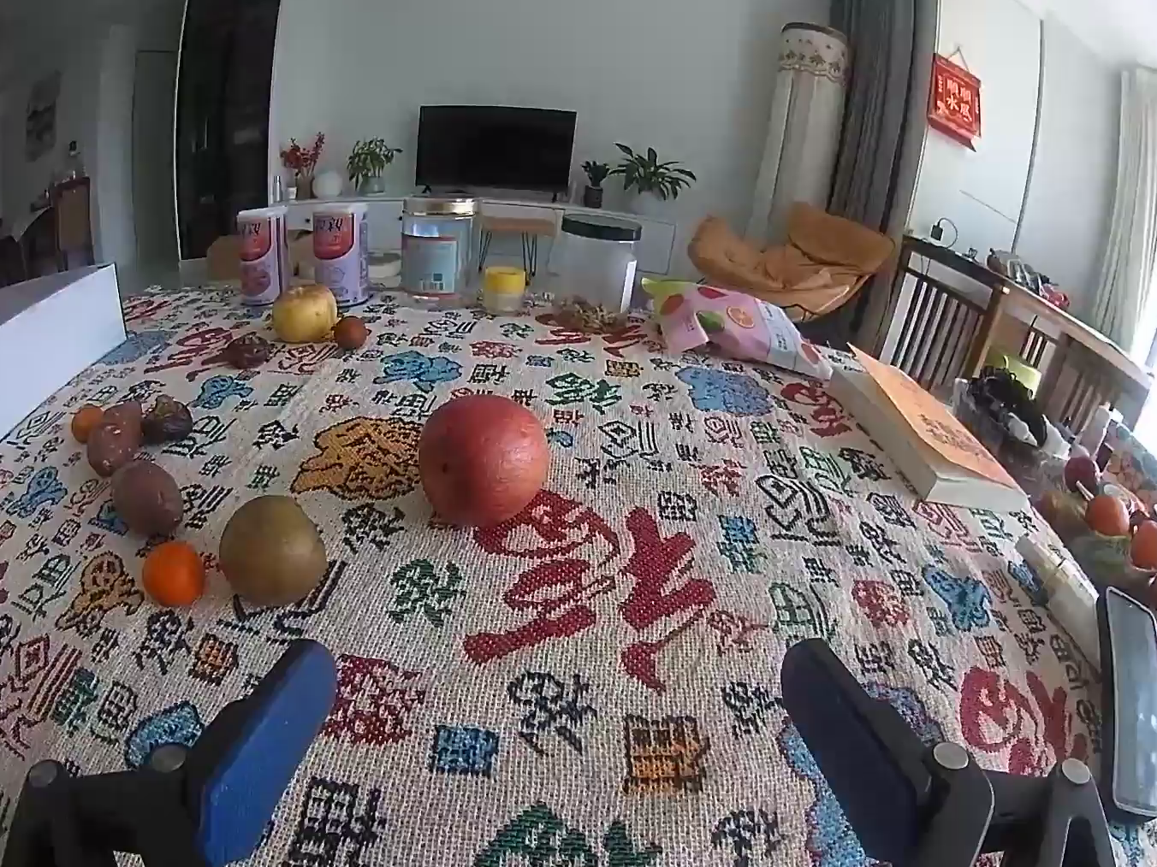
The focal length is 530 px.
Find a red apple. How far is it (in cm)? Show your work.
Location: (484, 461)
Opposite edges: (484, 394), (484, 527)
Apparent span = 527 - 394 = 133 px
Actual span ≈ 6.4 cm
Depth = focal length × actual span / apparent span = 530 × 6.4 / 133 = 25.5 cm
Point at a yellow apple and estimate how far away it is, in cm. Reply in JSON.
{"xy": [305, 311], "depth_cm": 43.0}
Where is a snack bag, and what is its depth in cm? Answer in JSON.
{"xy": [737, 322], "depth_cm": 49.8}
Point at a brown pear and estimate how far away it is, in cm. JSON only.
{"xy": [272, 551], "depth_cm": 19.4}
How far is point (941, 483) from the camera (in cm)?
33.2
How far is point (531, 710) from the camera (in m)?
0.191
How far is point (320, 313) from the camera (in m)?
0.442
